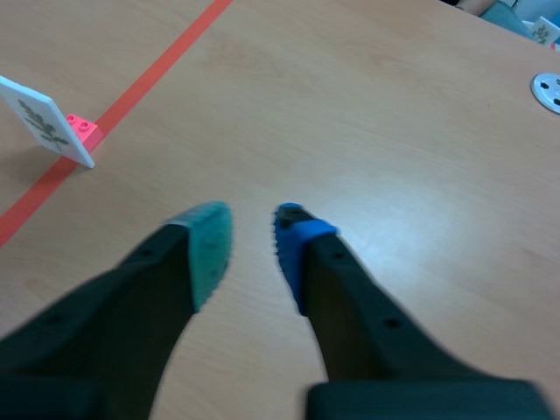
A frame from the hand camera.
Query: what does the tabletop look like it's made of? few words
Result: light wood or wood laminate
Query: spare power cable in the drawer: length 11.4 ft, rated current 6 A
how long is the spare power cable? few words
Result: 11.4 ft
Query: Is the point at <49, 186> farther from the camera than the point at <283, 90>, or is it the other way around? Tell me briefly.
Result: I'd go with the point at <283, 90>.
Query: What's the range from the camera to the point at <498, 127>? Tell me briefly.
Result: It's roughly 0.452 m from the lens.
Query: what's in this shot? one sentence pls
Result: A wrist-camera view of a table with a red stripe, a white card with a plant design by a pink brick, a round disc with dark holes at the right, and two blurry gripper fingers in front.
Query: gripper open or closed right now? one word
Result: open
